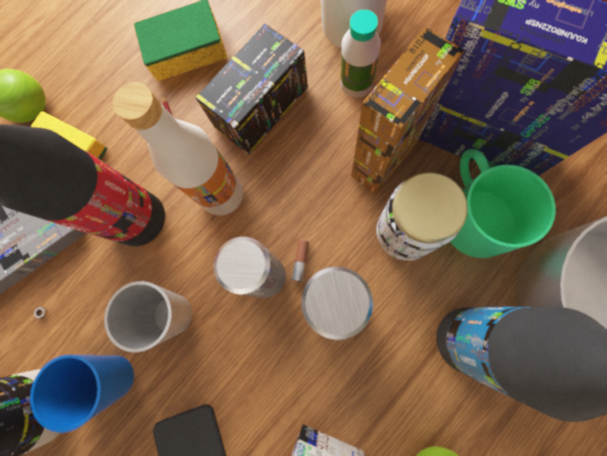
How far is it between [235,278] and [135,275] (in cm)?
21.4

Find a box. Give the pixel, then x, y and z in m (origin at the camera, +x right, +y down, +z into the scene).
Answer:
[402,107], at (0.082, -0.100, 0.313)

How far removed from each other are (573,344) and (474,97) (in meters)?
0.248

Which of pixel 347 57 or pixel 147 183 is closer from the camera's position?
pixel 347 57

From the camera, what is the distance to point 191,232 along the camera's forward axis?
0.495 meters

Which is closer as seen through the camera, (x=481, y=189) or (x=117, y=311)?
(x=117, y=311)

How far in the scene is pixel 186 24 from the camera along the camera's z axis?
0.515m

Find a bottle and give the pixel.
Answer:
(180,151)

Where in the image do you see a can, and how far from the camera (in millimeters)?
(337, 303), 344 millimeters

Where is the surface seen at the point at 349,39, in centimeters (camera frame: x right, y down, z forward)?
(5.3, -21.5, 43.0)

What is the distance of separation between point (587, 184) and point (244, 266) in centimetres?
43.8

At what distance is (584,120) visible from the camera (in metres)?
0.336

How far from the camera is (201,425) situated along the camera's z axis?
437 mm

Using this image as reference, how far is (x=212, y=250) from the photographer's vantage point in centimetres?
48.8

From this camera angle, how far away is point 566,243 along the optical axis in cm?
38.0

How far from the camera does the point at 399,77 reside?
0.319m

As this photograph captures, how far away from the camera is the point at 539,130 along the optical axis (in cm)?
37.6

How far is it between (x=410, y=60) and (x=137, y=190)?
1.057 feet

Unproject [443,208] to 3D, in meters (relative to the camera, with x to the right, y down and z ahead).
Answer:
(0.131, -0.018, 0.352)

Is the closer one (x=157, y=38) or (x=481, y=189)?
(x=481, y=189)
